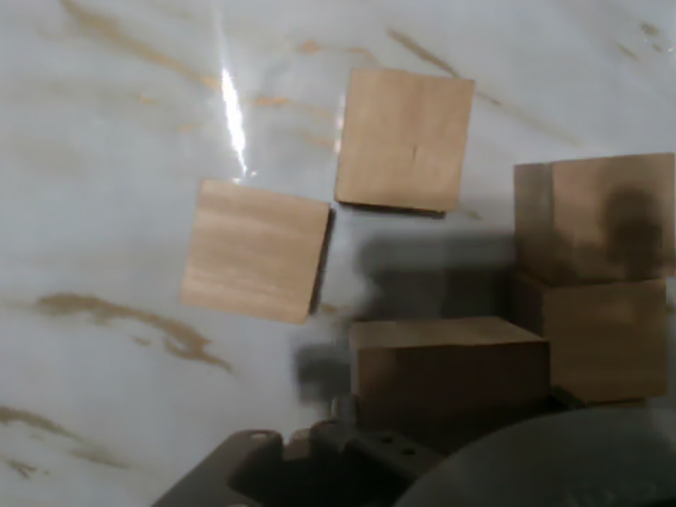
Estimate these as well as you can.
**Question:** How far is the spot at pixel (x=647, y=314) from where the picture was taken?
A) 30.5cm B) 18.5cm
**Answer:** A)

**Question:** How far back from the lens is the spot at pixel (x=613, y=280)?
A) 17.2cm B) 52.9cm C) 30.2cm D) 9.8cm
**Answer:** C)

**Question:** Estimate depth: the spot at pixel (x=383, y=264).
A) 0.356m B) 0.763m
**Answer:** A)

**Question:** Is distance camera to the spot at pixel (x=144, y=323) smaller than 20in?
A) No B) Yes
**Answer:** B)

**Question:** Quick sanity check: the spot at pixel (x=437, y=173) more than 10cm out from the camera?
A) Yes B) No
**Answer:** A)

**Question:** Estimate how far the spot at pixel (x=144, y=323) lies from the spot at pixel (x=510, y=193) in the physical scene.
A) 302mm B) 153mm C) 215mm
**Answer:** C)

